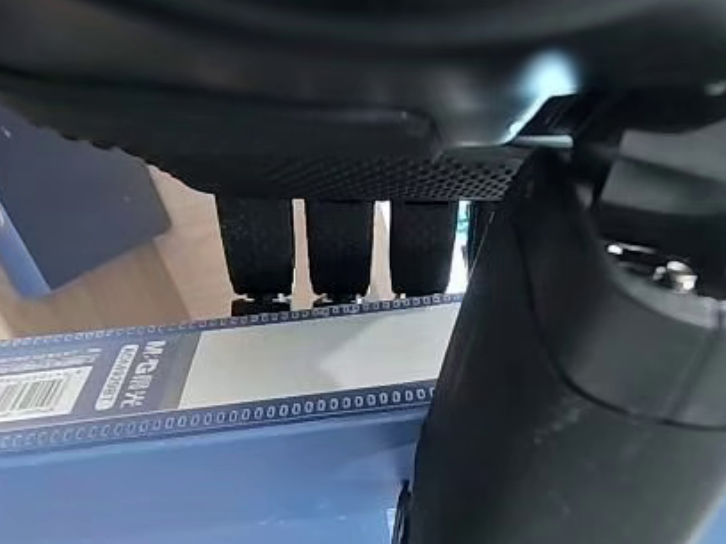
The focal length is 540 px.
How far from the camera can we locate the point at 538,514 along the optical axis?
0.064 metres

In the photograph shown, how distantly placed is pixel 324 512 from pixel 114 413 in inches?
1.78

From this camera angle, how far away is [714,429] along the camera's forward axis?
0.053 meters

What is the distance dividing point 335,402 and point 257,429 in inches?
0.60

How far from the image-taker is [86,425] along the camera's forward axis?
4.26 inches

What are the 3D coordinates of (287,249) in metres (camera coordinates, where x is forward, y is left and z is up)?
(0.132, 0.018, 0.005)

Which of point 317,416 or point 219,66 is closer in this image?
point 219,66

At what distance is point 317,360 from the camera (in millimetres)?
110

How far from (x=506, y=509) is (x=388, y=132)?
0.049 m

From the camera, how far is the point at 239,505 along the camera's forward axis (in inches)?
4.20

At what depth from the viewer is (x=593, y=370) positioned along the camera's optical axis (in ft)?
0.177

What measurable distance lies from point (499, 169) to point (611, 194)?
4.0 centimetres

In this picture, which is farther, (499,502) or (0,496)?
(0,496)

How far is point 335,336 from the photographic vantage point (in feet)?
0.380

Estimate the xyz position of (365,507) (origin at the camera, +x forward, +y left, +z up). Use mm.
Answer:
(103, -1, -46)

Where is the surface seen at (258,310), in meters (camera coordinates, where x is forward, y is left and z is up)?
(0.132, 0.025, -0.009)

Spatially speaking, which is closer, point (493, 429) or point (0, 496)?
point (493, 429)

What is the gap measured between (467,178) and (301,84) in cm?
5.1

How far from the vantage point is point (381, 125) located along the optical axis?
62mm

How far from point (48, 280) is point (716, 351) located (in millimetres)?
571

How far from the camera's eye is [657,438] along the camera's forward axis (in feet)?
0.177
